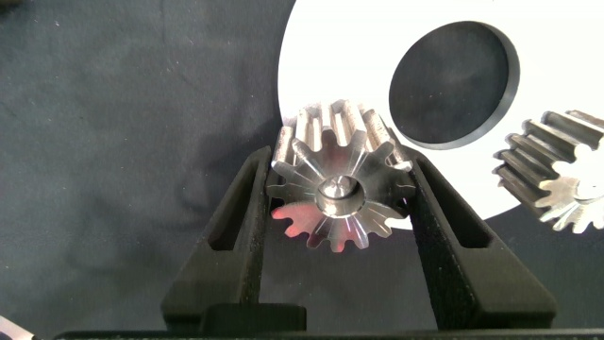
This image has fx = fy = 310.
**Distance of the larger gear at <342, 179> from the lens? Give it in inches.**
Approx. 4.3 in

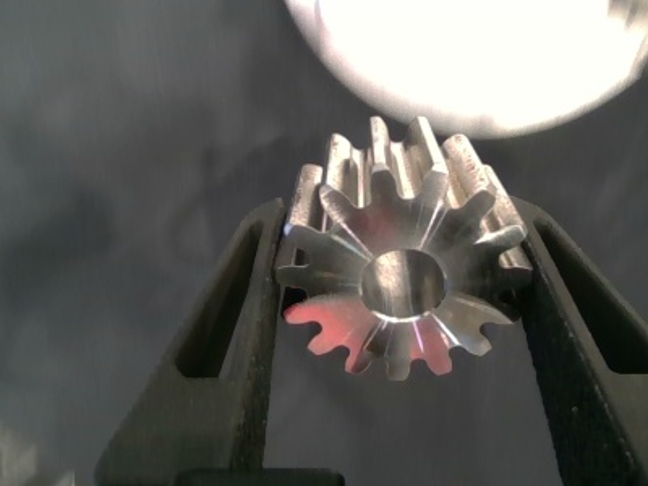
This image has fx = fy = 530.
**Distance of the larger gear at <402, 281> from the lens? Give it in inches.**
Approx. 4.0 in

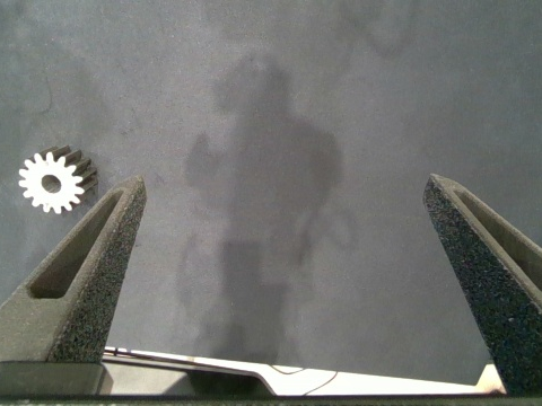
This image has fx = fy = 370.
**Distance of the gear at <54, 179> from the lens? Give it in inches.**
Approx. 11.3 in

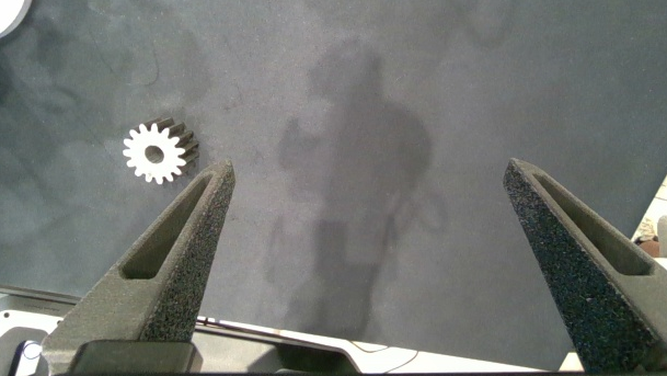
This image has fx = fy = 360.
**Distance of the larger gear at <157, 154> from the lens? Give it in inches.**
Approx. 11.6 in

